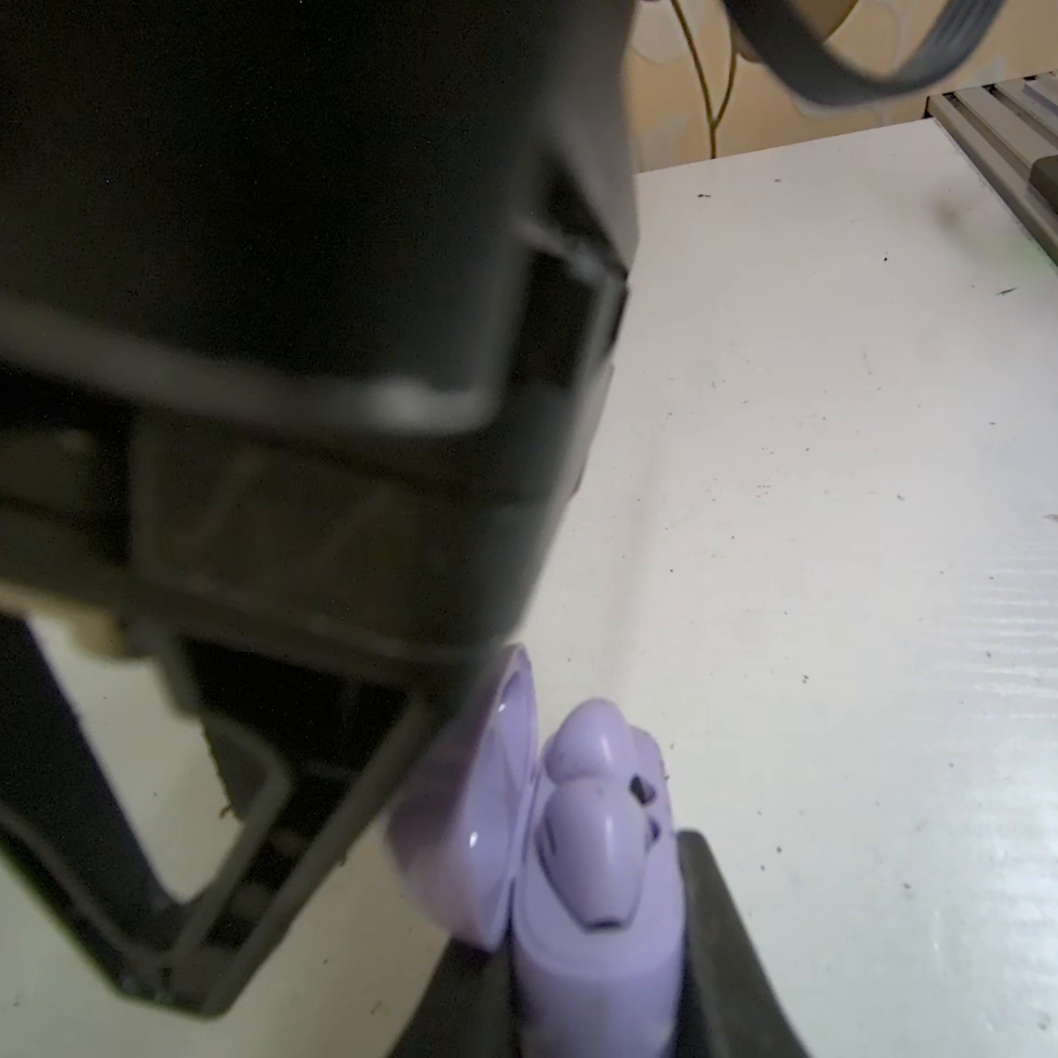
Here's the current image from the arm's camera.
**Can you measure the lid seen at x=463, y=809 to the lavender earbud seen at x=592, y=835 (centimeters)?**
Around 1.6 cm

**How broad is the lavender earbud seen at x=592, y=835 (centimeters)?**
Around 1.3 cm

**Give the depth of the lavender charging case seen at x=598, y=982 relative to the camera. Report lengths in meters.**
Around 0.063 m

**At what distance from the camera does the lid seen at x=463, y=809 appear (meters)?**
Around 0.068 m

